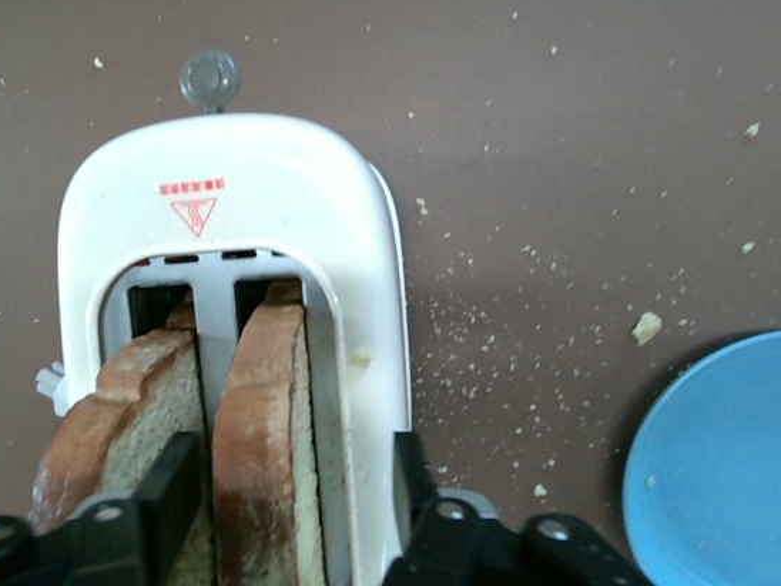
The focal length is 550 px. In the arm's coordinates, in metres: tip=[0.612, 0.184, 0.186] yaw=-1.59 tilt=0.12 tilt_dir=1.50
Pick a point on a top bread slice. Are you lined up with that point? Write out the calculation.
Top bread slice: pixel (262, 454)
Going straight down, the gripper lands at: (295, 458)
Error right in the picture ≈ 0.000 m
Error up in the picture ≈ 0.017 m
Picture right, in the arm's axes = (cos(yaw), sin(yaw)) = (cos(-1.59), sin(-1.59)) = (-0.019, -1.000)
Picture up, in the arm's axes = (-sin(yaw), cos(yaw)) = (1.000, -0.019)
Move = error right × picture right + error up × picture up = 0.000 × (-0.019, -1.000) + 0.017 × (1.000, -0.019) = (0.017, 0.000) m
Target = tip + move = (0.612, 0.184) + (0.017, 0.000) = (0.629, 0.184) m
Distance to move = √(0.017² + 0.000²) = 0.017 m
Lined up (within 0.02 m)? 0.017 < 0.02, so yes
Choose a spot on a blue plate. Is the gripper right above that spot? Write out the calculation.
Blue plate: pixel (703, 468)
Going straight down, the gripper lands at: (295, 458)
Error right in the picture ≈ 0.213 m
Error up in the picture ≈ -0.087 m
Picture right, in the arm's axes = (cos(yaw), sin(yaw)) = (cos(-1.59), sin(-1.59)) = (-0.019, -1.000)
Picture up, in the arm's axes = (-sin(yaw), cos(yaw)) = (1.000, -0.019)
Move = error right × picture right + error up × picture up = 0.213 × (-0.019, -1.000) + (-0.087) × (1.000, -0.019) = (-0.091, -0.211) m
Target = tip + move = (0.612, 0.184) + (-0.091, -0.211) = (0.521, -0.027) m
Distance to move = √((-0.091)² + (-0.211)²) = 0.230 m
Lined up (within 0.02 m)? 0.230 ≥ 0.02, so no
